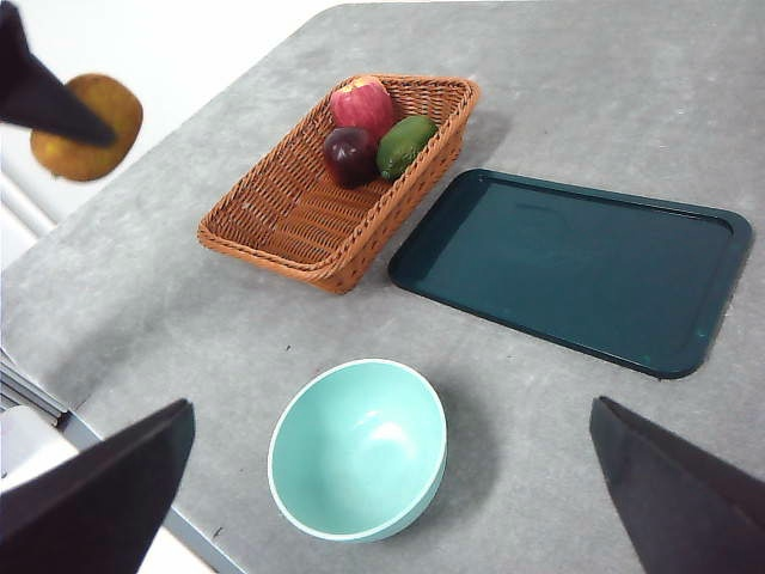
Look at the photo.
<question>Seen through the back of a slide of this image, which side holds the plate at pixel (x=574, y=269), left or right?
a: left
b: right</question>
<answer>a</answer>
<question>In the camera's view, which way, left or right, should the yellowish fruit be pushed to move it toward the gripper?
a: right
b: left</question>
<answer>a</answer>
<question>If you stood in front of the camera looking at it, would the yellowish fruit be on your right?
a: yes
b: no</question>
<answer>a</answer>
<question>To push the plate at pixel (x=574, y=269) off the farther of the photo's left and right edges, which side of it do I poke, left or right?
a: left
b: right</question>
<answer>b</answer>
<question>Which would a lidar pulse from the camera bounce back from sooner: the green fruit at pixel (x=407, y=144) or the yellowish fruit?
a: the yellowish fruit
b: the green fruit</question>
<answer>a</answer>
